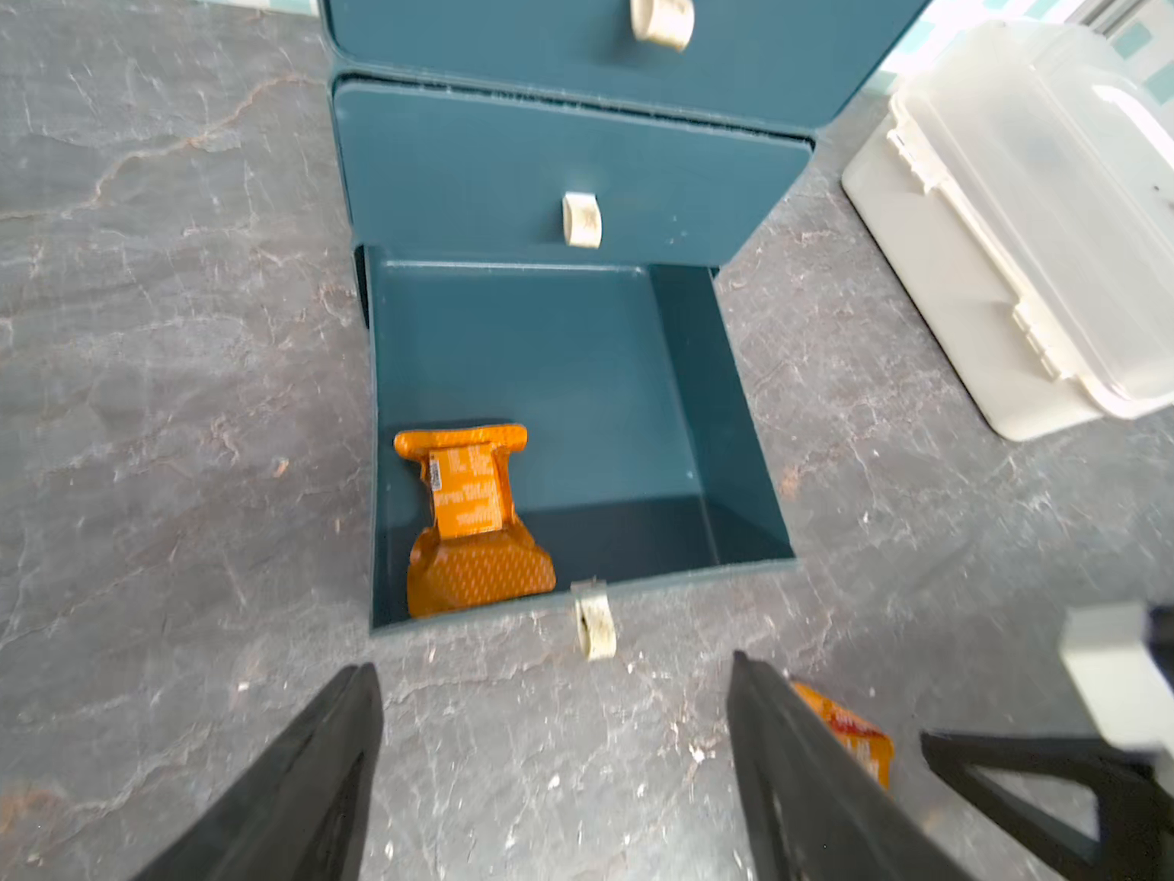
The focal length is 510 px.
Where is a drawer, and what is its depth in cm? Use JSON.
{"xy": [795, 31], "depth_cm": 16.9}
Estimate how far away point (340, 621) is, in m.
0.233
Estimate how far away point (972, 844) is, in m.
0.258
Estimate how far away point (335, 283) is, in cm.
29.9
